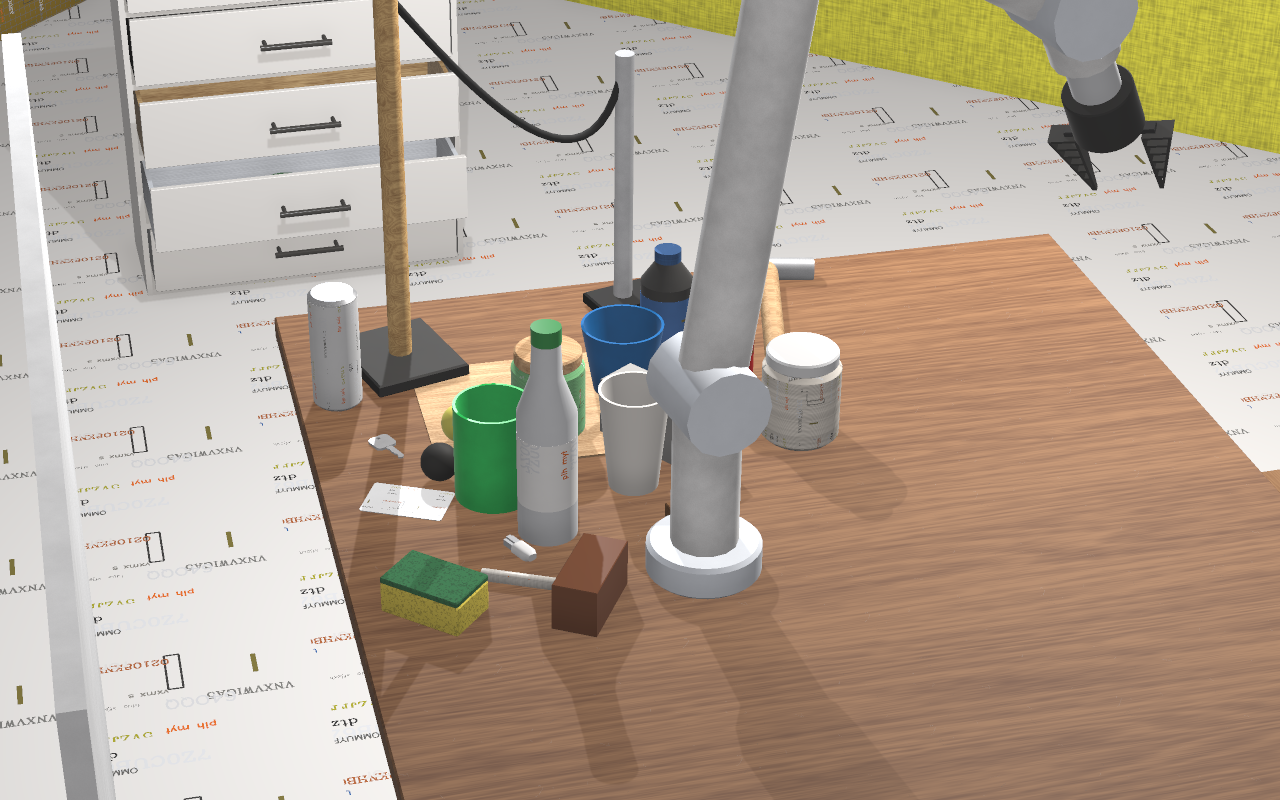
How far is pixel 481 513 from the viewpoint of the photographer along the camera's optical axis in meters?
2.463

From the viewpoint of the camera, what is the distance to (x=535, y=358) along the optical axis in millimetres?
2327

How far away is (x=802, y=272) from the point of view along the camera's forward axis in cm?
289.6

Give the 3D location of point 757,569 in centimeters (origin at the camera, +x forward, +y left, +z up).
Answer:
(235.4, -11.3, -16.3)

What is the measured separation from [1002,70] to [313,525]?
220.6 centimetres

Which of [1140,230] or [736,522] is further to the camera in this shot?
[1140,230]

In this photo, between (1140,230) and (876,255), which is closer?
(876,255)

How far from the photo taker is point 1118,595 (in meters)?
2.350

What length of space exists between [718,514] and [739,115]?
1.316ft

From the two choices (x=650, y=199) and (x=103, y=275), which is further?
(x=650, y=199)

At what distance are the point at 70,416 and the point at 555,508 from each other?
199.2cm

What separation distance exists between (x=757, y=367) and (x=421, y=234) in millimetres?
2004

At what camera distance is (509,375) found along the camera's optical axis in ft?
8.860

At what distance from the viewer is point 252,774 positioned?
131.90 inches

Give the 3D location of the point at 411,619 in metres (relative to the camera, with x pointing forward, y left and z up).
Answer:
(2.297, 0.215, -0.206)

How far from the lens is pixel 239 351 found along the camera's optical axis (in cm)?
437.5

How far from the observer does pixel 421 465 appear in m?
2.497

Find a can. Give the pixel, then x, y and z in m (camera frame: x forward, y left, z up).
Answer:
[335, 346], at (2.589, 0.323, 0.057)

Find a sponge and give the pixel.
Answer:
(434, 592)
